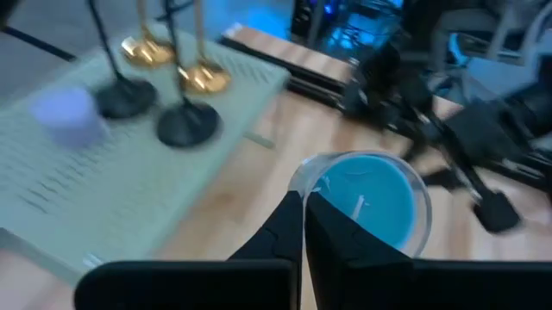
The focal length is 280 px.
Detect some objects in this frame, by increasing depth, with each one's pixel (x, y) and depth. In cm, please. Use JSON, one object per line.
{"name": "light green tray", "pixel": [120, 198], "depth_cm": 23.8}
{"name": "lavender candle", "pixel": [70, 117], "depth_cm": 24.4}
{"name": "black candlestick holder", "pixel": [188, 124], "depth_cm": 27.8}
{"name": "black candlestick holder", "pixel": [124, 97], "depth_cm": 29.1}
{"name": "gold candlestick holder", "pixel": [205, 77], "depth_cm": 33.6}
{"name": "gold candlestick holder", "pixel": [147, 52], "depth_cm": 35.1}

